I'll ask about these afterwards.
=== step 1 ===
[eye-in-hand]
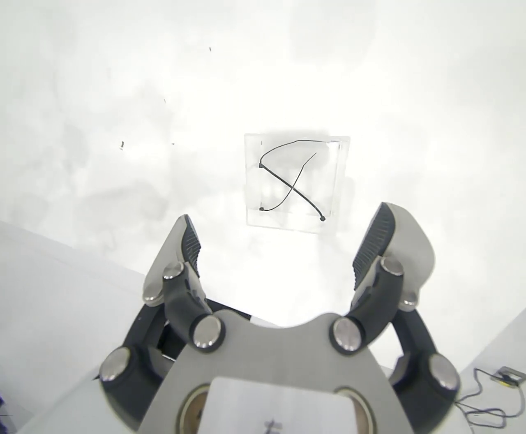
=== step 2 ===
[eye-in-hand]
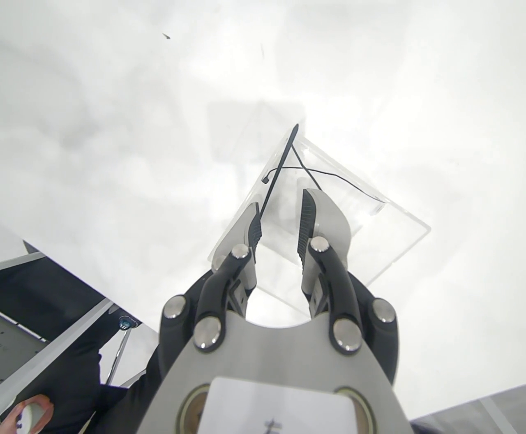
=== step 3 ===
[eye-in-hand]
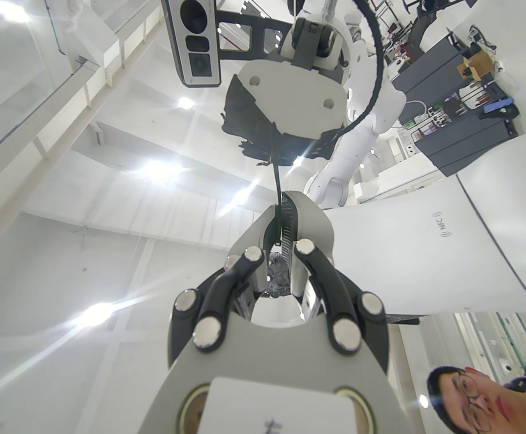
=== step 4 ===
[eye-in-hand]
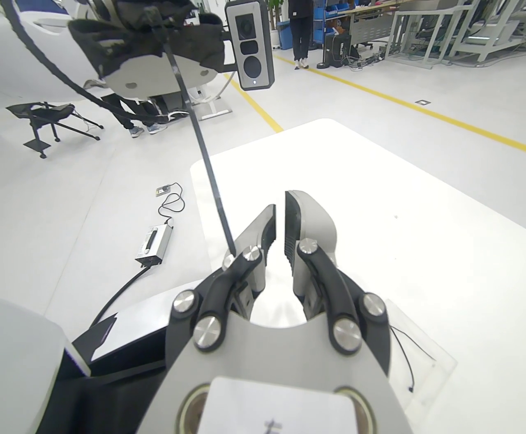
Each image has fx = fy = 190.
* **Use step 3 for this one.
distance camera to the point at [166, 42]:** 5675 mm
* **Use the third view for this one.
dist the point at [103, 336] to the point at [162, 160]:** 4144 mm
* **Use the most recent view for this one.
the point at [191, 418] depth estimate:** 45 mm
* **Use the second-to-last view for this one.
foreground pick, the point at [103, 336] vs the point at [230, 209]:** The point at [103, 336]
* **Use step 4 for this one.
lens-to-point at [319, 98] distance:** 2593 mm
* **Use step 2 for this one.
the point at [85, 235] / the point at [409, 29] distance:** 290 mm
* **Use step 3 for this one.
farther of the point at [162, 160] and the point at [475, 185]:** The point at [162, 160]
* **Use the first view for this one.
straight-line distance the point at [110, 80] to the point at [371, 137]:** 305 mm
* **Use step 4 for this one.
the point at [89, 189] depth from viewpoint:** 1838 mm
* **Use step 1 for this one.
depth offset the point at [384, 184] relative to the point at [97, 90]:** -33 mm
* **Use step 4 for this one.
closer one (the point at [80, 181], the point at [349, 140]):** The point at [349, 140]
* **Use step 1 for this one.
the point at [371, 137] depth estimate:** 181 mm
